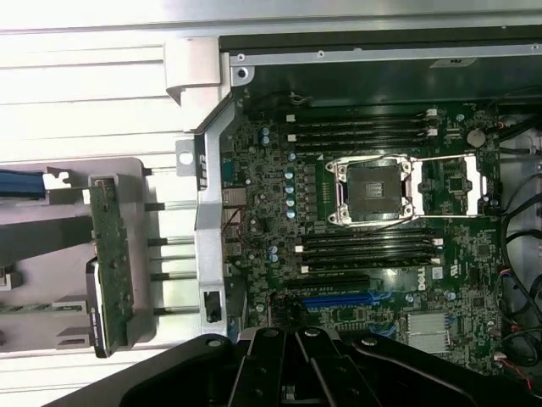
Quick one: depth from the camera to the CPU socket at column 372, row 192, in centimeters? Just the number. 35.7
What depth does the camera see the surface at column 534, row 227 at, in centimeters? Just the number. 37.8
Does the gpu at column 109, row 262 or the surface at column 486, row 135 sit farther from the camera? surface at column 486, row 135
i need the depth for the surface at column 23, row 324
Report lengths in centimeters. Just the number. 36.8
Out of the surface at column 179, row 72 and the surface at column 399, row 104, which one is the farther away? surface at column 399, row 104
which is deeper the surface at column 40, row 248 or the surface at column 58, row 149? surface at column 58, row 149
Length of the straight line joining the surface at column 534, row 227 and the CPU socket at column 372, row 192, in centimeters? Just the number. 20.0
